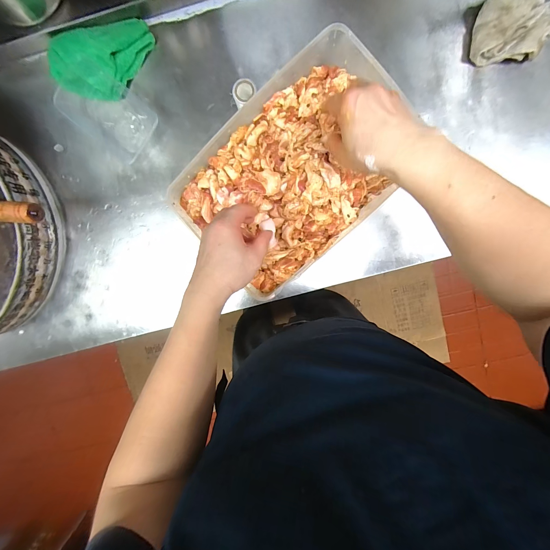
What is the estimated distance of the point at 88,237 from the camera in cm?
51.6

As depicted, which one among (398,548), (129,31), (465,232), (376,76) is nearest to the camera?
(398,548)

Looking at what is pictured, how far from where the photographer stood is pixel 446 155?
0.818ft

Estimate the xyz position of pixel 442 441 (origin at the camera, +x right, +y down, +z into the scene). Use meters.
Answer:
(0.106, 0.105, 0.162)

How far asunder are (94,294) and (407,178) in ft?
1.951

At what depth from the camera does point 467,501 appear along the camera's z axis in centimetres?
13.1

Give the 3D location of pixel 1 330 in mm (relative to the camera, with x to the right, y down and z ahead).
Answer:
(-534, 108, 499)

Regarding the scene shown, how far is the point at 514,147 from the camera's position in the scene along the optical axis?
465mm

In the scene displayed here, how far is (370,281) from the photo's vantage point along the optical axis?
4.202 feet

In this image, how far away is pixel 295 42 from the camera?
453mm

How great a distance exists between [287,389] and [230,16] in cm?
60.9

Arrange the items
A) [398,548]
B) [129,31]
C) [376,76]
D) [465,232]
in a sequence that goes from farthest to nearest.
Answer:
[129,31] > [376,76] > [465,232] > [398,548]

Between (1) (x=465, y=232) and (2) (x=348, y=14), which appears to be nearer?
(1) (x=465, y=232)

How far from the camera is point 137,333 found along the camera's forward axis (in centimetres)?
54.0

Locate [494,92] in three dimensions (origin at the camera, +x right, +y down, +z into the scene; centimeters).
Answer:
(39.1, -32.4, 45.5)

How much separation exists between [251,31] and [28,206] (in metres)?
0.471

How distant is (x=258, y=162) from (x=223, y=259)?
0.205m

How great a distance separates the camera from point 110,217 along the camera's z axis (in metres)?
0.502

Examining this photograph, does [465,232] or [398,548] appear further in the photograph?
[465,232]

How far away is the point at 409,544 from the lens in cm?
12.8

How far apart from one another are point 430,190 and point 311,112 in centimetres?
25.1

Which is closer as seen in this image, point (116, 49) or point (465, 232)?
point (465, 232)

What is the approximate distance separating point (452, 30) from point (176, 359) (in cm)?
68.9
